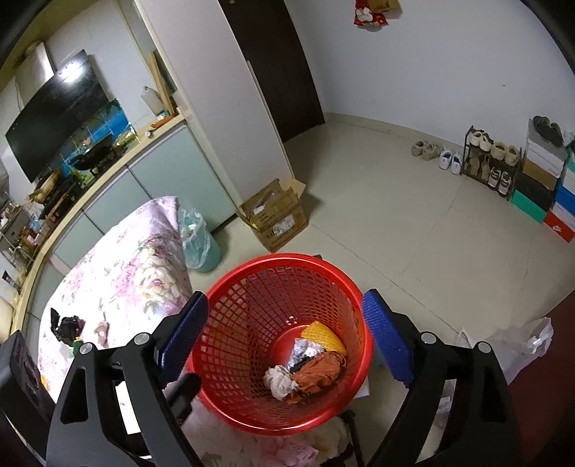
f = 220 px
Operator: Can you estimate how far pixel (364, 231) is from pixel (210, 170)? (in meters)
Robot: about 0.903 meters
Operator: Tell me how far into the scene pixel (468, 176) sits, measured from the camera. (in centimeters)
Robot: about 103.2 centimeters
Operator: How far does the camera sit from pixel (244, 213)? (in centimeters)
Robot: about 111.4 centimeters
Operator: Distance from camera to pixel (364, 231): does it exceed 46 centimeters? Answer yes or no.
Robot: yes
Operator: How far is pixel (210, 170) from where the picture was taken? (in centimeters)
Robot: about 116.7 centimeters
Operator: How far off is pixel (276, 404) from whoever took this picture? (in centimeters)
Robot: about 22.8 centimeters
